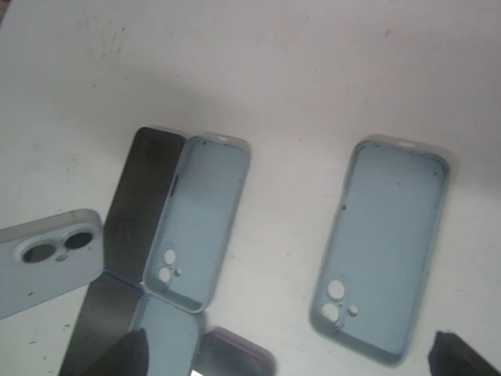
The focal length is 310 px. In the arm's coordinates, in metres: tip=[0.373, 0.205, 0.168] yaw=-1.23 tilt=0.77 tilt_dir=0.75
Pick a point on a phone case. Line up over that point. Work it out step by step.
Phone case: at (373, 271)
Spot straight below the gripper: (356, 287)
Error right in the image ≈ 0.013 m
Error up in the image ≈ 0.011 m
Image right, in the arm's axes = (cos(yaw), sin(yaw)) = (cos(-1.23), sin(-1.23)) = (0.334, -0.942)
Image up, in the arm's axes = (-sin(yaw), cos(yaw)) = (0.942, 0.334)
Move = error right × image right + error up × image up = 0.013 × (0.334, -0.942) + 0.011 × (0.942, 0.334) = (0.015, -0.009) m
Target = tip + move = (0.373, 0.205) + (0.015, -0.009) = (0.388, 0.196) m
Distance to move = √(0.015² + (-0.009)²) = 0.017 m
Lined up to begin with (within 0.02 m)? 0.017 < 0.02, so yes
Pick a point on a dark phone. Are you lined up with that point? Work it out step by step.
Dark phone: at (233, 370)
Spot straight below the gripper: (356, 287)
Error right in the image ≈ -0.103 m
Error up in the image ≈ -0.064 m
Image right, in the arm's axes = (cos(yaw), sin(yaw)) = (cos(-1.23), sin(-1.23)) = (0.334, -0.942)
Image up, in the arm's axes = (-sin(yaw), cos(yaw)) = (0.942, 0.334)
Move = error right × image right + error up × image up = -0.103 × (0.334, -0.942) + (-0.064) × (0.942, 0.334) = (-0.095, 0.076) m
Target = tip + move = (0.373, 0.205) + (-0.095, 0.076) = (0.278, 0.281) m
Distance to move = √((-0.095)² + 0.076²) = 0.122 m
Lined up (within 0.02 m)? 0.122 ≥ 0.02, so no
